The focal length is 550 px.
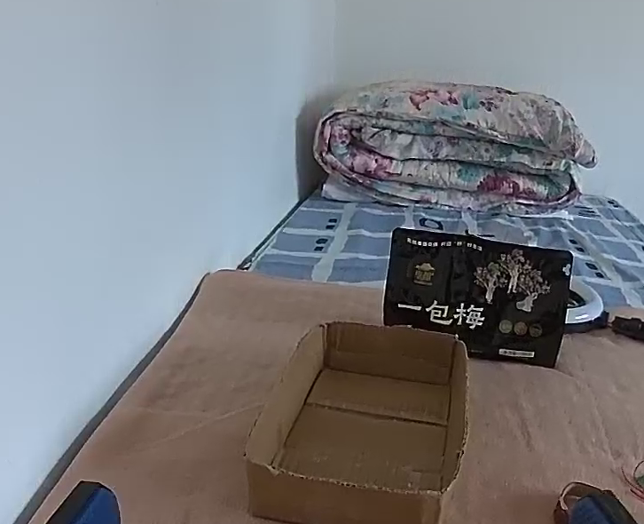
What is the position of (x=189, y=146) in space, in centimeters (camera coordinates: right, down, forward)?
(-19.2, -17.0, 77.5)

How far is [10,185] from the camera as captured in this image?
1.349 feet

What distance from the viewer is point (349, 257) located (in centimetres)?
106.5

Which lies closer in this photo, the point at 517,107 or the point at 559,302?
the point at 559,302

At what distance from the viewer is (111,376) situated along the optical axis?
59.4cm

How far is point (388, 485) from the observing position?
1.476ft

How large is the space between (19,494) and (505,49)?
5.970 ft

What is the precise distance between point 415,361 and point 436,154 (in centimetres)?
90.0

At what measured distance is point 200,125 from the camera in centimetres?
80.0

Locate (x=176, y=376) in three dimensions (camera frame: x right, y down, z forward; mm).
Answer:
(-174, 132, 624)

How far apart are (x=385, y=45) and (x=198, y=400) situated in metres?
1.520

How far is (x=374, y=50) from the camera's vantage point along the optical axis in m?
1.776

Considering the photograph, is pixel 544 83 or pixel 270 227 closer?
pixel 270 227

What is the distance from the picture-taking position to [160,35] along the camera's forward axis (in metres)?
0.640

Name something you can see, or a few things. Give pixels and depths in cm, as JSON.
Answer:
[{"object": "empty cardboard box", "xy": [363, 438], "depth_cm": 52.0}]

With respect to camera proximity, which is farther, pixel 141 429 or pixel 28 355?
pixel 141 429

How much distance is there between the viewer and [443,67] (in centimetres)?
175.6

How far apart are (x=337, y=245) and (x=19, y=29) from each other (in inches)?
32.32
